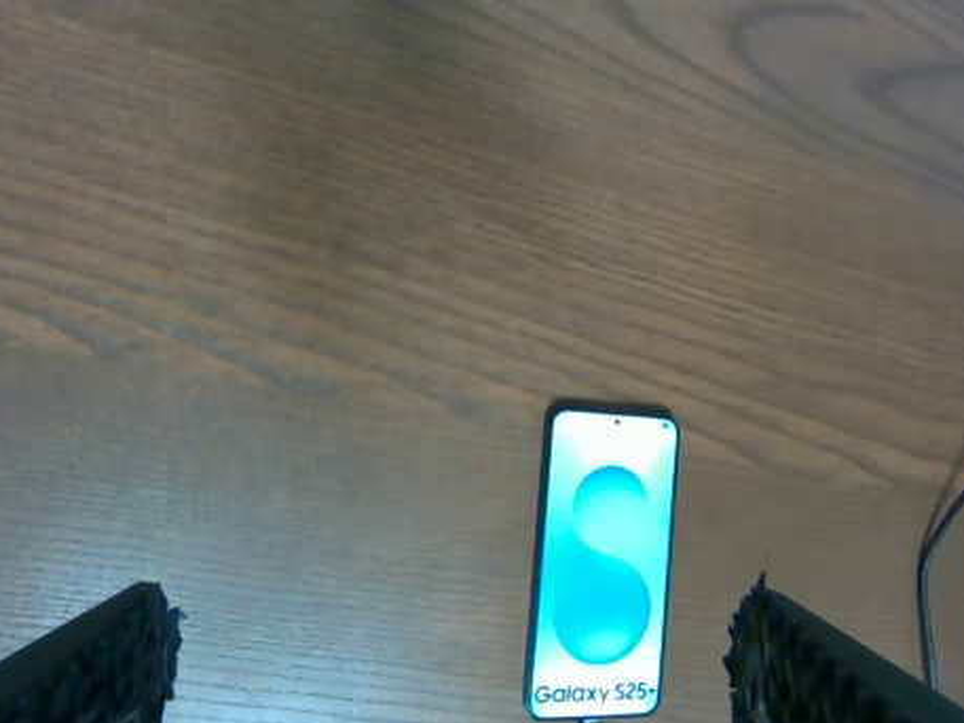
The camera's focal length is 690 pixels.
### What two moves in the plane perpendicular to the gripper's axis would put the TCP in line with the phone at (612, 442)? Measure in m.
right: 0.078 metres and down: 0.112 metres

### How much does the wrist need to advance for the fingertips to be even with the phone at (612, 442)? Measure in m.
around 0.234 metres

